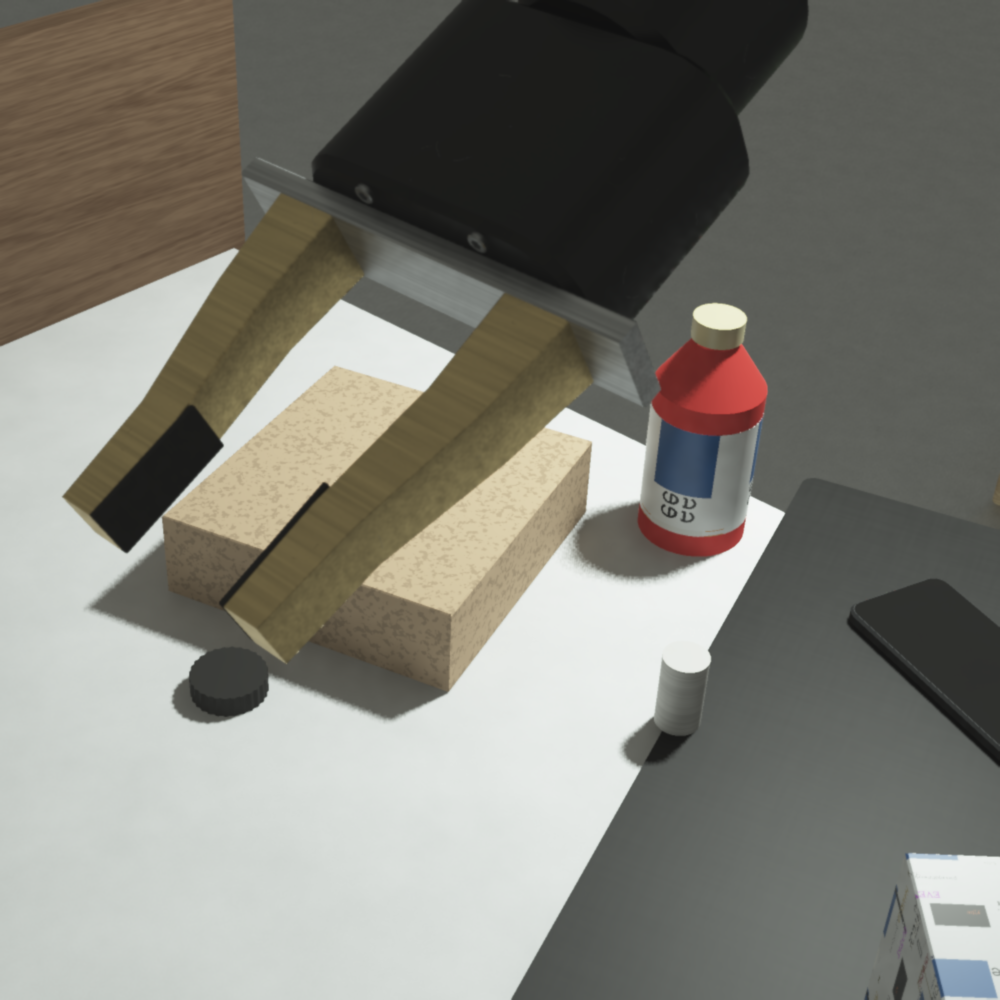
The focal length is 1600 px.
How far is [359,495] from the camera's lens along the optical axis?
31.6cm

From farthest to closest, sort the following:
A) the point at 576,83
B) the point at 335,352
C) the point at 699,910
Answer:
the point at 335,352, the point at 699,910, the point at 576,83

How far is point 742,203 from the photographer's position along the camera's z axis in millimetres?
3582

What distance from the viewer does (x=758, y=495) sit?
2655mm

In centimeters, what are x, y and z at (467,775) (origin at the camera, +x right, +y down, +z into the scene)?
(-1.6, 13.8, 80.6)

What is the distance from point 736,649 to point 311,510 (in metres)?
0.60

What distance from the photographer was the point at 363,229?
353 mm

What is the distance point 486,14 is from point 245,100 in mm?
3734

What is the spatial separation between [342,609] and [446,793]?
0.398ft

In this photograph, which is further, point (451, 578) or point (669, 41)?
point (451, 578)

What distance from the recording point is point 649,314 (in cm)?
314.4

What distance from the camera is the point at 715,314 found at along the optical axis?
2.976 feet

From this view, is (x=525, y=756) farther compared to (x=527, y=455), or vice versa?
(x=527, y=455)

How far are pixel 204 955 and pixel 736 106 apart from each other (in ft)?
1.59

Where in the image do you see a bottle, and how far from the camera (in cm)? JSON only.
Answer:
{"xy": [703, 439], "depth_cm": 91.5}

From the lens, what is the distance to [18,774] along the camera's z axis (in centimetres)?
79.3

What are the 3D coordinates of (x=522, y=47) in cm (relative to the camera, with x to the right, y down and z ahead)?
(0.5, -10.0, 35.4)

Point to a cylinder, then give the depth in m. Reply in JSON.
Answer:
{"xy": [681, 687], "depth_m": 0.813}

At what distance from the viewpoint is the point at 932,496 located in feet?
8.78
